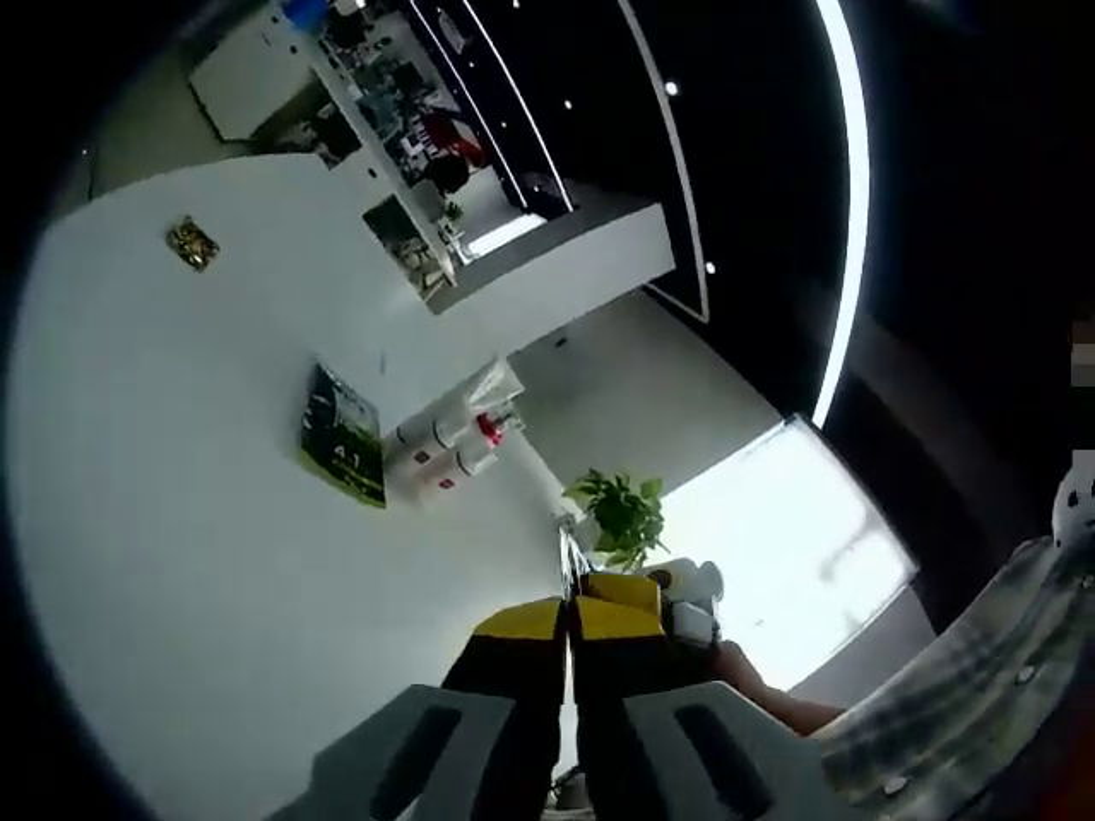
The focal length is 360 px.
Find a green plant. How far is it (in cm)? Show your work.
Pixel: (628, 517)
Edges: (606, 476), (648, 551)
Span in pixels = sqrt((648 - 606)^2 + (551 - 476)^2) = 86 px
Actual span ≈ 29.4 cm
Depth = focal length * actual span / span in pixels = 360 * 29.4 / 86 = 123.1 cm
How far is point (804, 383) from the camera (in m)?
2.483
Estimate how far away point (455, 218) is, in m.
4.188
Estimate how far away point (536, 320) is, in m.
2.908
